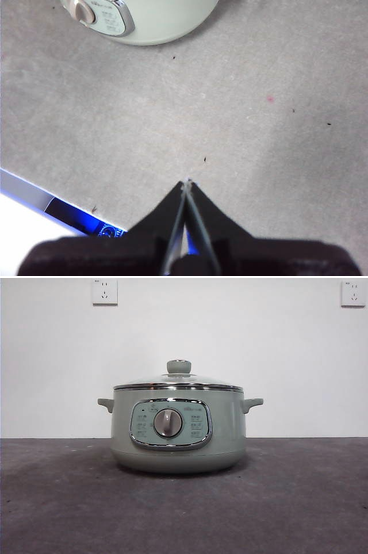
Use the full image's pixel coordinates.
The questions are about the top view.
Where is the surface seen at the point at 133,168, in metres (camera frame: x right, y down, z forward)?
(-0.077, 0.043, 0.362)

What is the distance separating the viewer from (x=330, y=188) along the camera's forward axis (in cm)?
35.2

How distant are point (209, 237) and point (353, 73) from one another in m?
0.42

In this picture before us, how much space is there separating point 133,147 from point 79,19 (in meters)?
0.18

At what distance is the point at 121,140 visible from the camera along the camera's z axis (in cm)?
37.1

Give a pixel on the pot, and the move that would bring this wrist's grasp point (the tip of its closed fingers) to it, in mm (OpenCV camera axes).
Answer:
[156, 19], offset (-43, -180, 210)

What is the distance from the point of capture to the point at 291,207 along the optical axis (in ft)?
1.14

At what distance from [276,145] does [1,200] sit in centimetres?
38.6

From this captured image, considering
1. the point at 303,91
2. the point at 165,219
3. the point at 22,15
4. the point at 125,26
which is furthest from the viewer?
the point at 22,15

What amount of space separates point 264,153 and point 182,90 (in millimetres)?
151

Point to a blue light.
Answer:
(86, 221)

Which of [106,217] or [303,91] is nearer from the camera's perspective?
[106,217]

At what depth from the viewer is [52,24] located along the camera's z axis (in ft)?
1.36

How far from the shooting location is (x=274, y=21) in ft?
1.36

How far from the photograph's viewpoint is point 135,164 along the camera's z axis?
0.36m

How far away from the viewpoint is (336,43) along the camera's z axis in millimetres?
405

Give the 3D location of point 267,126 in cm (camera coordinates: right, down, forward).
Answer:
(11.4, -1.6, 37.4)

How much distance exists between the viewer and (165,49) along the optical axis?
40.6 centimetres

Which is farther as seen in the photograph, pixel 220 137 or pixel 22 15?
pixel 22 15
